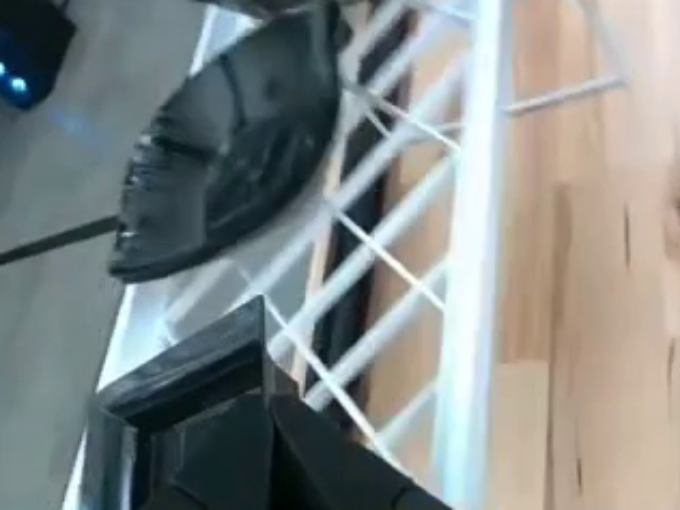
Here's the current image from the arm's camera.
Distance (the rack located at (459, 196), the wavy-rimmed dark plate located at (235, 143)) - 7 cm
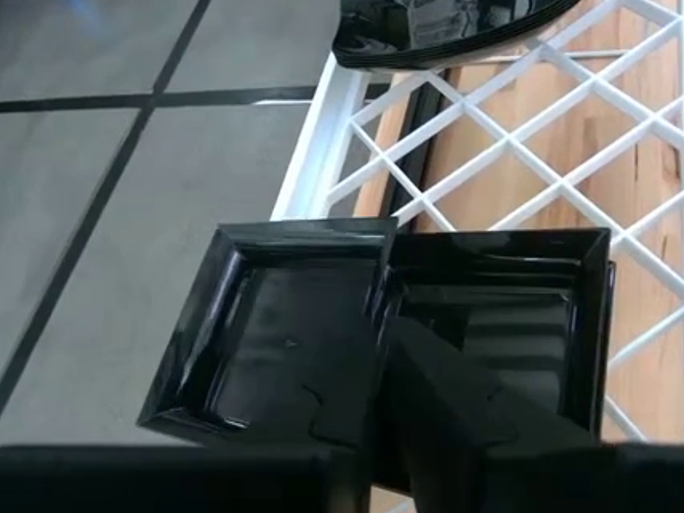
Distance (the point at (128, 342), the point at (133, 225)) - 41 cm
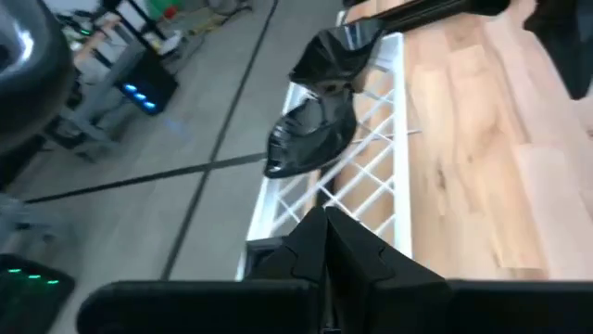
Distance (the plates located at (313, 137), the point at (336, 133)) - 2 cm
